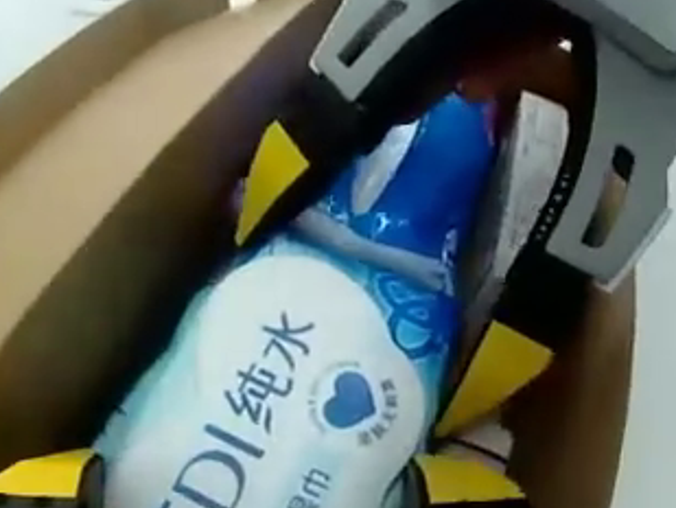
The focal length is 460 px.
1. Estimate the distance that separates the point at column 348, row 447 and the point at column 149, row 88. In inches, please.
6.8
2. Taking depth into account, what's the distance between the point at column 145, row 1 and the point at column 110, row 60? In inches, please.
2.2
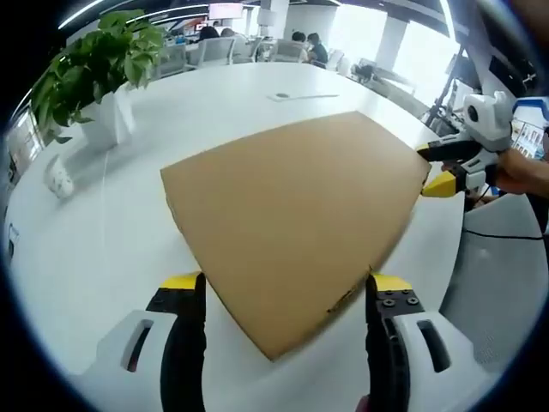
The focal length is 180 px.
3. Estimate the distance that separates the point at column 396, row 193 and the point at column 177, row 64. In inches, please.
123.9
4. Taking depth into account, what's the distance between the point at column 340, row 340 and the point at column 182, row 63? In inches, please.
127.7
